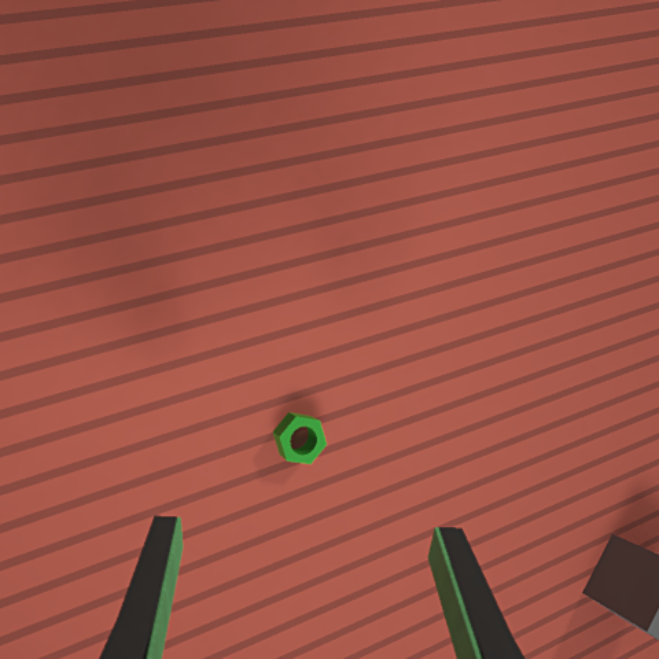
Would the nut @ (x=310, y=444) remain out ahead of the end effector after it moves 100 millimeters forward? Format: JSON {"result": false}
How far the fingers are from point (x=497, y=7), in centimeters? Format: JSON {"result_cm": 21.6}
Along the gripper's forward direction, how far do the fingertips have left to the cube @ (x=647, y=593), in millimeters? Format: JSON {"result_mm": 55}
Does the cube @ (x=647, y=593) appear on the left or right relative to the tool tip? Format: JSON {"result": "right"}
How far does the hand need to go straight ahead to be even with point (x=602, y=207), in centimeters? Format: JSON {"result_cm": 14.4}
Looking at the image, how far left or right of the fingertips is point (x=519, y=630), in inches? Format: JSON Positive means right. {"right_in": 3.9}
